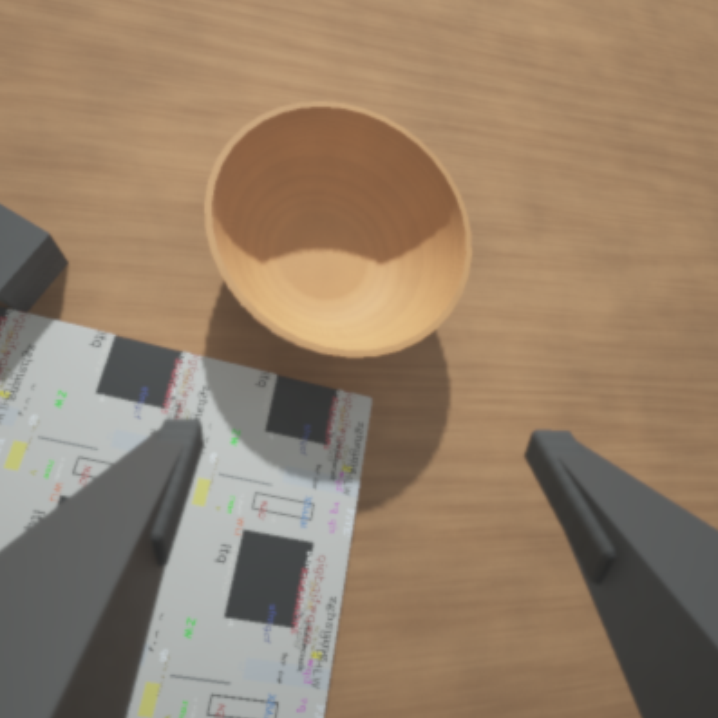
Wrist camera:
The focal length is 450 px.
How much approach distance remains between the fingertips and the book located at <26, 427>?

0.074 meters

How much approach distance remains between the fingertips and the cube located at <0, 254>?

0.104 meters

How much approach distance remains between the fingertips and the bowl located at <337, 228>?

0.183 meters

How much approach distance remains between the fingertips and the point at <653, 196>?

0.271 meters

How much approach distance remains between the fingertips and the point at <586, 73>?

0.333 meters

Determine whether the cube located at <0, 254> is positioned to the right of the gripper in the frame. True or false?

false

